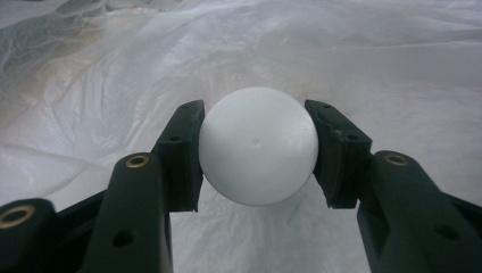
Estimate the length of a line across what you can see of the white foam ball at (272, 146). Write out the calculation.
Actual size ~ 4.3 cm
Edges: (199, 146), (317, 146)
Size in pixels = 317 - 199 = 118 px
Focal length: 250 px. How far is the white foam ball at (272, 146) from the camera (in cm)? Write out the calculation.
Depth = focal length * actual size / size in pixels = 250 * 4.3 / 118 = 9.1 cm
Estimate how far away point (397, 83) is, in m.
0.19
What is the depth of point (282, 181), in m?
0.09
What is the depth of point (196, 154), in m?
0.09
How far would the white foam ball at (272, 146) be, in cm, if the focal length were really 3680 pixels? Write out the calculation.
Depth = focal length * actual size / size in pixels = 3680 * 4.3 / 118 = 134.1 cm
